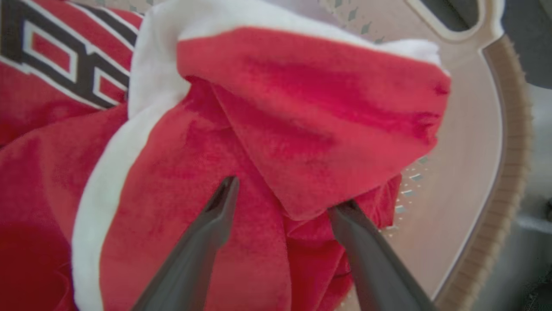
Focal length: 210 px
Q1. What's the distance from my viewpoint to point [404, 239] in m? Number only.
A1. 0.111

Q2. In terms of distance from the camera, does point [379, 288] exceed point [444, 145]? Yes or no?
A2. No

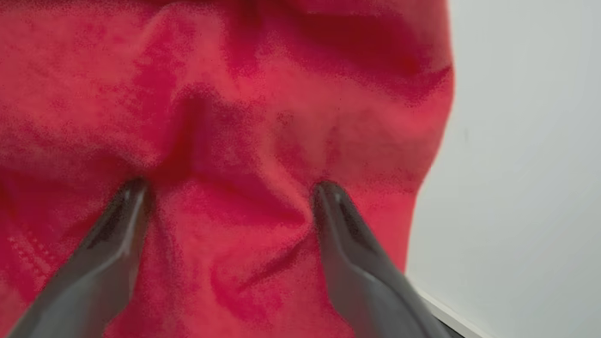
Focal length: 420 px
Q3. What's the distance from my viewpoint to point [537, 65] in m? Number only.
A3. 0.607

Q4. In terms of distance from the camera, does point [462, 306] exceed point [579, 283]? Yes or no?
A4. Yes

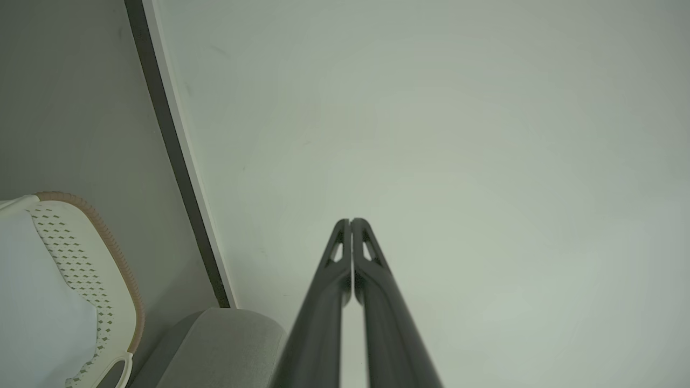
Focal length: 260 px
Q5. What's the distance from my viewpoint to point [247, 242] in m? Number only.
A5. 0.828

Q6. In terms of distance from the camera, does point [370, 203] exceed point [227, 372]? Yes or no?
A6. Yes

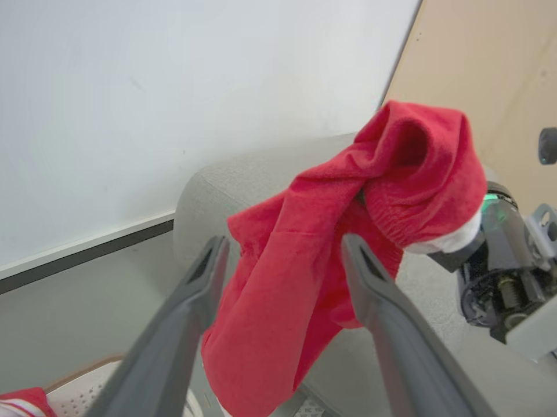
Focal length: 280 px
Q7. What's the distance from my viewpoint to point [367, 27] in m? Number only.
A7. 1.258

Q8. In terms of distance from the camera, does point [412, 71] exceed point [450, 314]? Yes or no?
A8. Yes

